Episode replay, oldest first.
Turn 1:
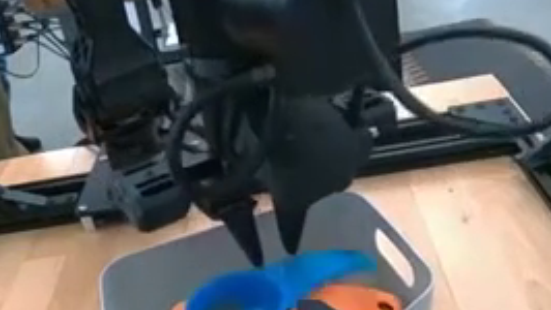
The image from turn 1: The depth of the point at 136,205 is 374 mm.
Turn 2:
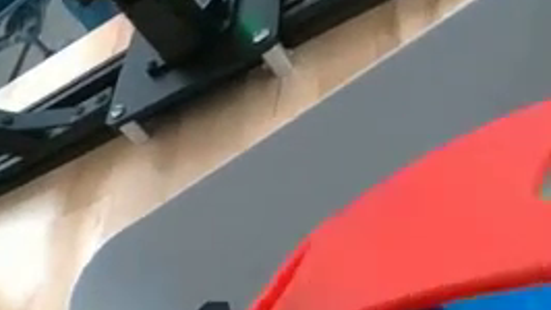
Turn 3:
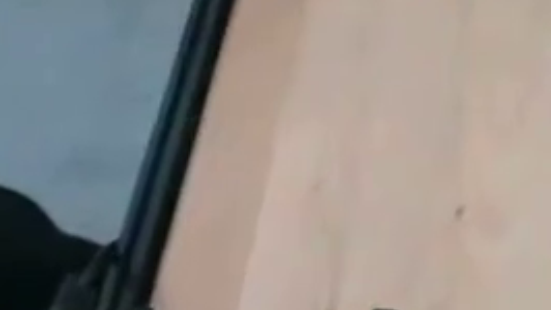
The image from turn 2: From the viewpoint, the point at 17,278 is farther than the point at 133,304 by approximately 180 mm.
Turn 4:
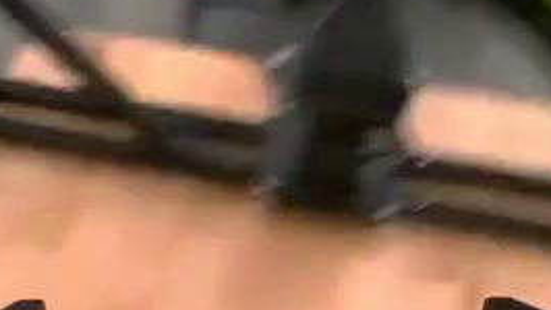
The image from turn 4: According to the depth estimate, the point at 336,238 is 581 mm from the camera.
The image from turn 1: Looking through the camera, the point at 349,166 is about 365 mm away.
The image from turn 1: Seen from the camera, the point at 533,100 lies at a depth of 2547 mm.
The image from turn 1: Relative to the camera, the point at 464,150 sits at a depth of 660 mm.
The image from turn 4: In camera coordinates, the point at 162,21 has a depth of 2194 mm.
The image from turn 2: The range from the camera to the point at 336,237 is 103 mm.
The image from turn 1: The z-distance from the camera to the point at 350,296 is 418 mm.
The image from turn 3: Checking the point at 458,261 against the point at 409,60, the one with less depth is the point at 458,261.
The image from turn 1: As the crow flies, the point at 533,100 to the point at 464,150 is 2035 mm.
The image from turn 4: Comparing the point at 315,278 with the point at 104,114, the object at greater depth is the point at 104,114.
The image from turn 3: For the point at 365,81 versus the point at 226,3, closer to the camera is the point at 365,81.
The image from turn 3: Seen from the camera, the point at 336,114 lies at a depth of 362 mm.
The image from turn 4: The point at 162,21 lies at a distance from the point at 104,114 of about 1617 mm.
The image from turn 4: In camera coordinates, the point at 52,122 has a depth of 628 mm.
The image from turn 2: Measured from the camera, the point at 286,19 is 391 mm away.
